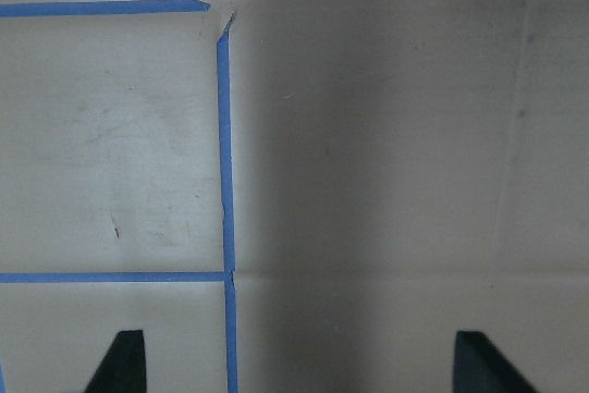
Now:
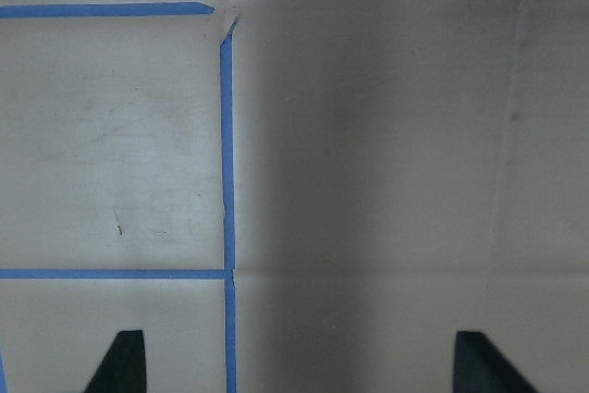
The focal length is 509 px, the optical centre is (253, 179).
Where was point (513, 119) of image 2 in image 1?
[520, 116]
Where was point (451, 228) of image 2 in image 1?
[455, 227]
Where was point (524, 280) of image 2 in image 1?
[530, 279]
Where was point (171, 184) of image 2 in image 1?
[168, 186]
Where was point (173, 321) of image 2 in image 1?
[173, 324]
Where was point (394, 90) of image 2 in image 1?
[397, 88]
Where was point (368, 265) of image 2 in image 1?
[371, 265]
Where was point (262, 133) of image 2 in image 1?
[261, 133]
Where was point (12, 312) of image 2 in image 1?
[10, 316]
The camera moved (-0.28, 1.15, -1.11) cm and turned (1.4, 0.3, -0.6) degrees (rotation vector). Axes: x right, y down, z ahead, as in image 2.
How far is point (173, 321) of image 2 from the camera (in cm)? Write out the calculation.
In image 1: (173, 324)
Lens distortion: small
With the camera's turn undone = (173, 324) rotated by (-1.4, -0.3, 0.6) degrees = (168, 337)
Disparity in y = 337 - 321 = 16 px
Pixels from centre = 337 - 179 = 158 px
Depth = (focal length * move down - pixels from centre * move ahead) / disparity = (509 * 1.15 - 158 * (-1.11)) / 16 = (585.35 - (-175.38)) / 16 = 760.73 / 16 = 47.5 cm
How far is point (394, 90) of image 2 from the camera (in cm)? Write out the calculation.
In image 1: (397, 88)
Lens distortion: small
With the camera's turn undone = (397, 88) rotated by (-1.4, -0.3, 0.6) degrees = (394, 102)
Disparity in y = 102 - 90 = 12 px
Pixels from centre = 102 - 179 = -77 px
Depth = (focal length * move down - pixels from centre * move ahead) / disparity = (509 * 1.15 - (-77) * (-1.11)) / 12 = (585.35 - 85.47) / 12 = 499.88 / 12 = 41.7 cm
